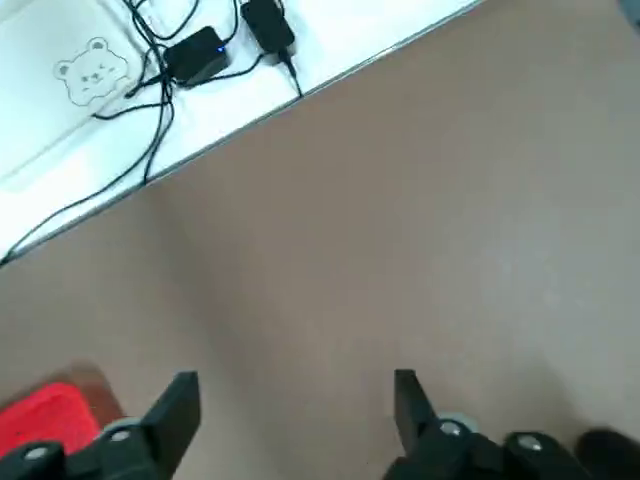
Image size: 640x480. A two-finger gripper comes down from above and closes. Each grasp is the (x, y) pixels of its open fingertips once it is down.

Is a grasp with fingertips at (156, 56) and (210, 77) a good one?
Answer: No

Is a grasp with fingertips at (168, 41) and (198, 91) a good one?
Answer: Yes

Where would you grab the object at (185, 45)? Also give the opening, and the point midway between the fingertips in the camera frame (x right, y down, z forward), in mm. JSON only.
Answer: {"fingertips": [[182, 35], [209, 85]], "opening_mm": 80, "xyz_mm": [-182, -263, 559]}

